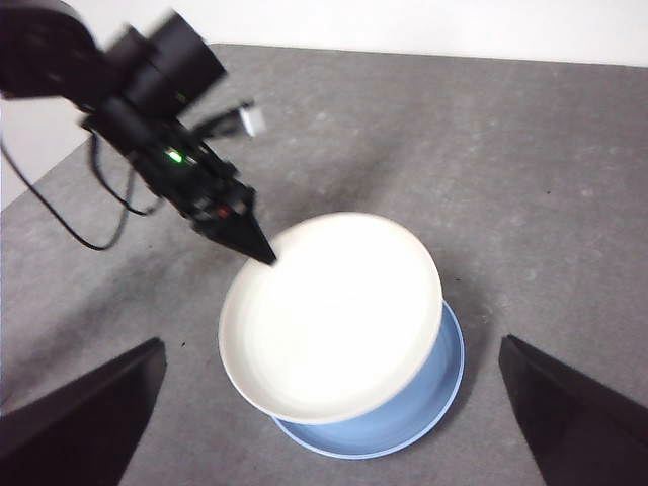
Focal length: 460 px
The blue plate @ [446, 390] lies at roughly 16.0 in from the camera.
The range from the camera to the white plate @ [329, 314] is 15.7 in.
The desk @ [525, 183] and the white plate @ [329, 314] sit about 12.7 in from each other.
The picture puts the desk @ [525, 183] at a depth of 22.2 in.
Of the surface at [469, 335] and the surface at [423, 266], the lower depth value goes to the surface at [423, 266].
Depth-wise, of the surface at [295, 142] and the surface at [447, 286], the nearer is the surface at [447, 286].
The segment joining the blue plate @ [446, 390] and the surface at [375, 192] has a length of 11.3 in.
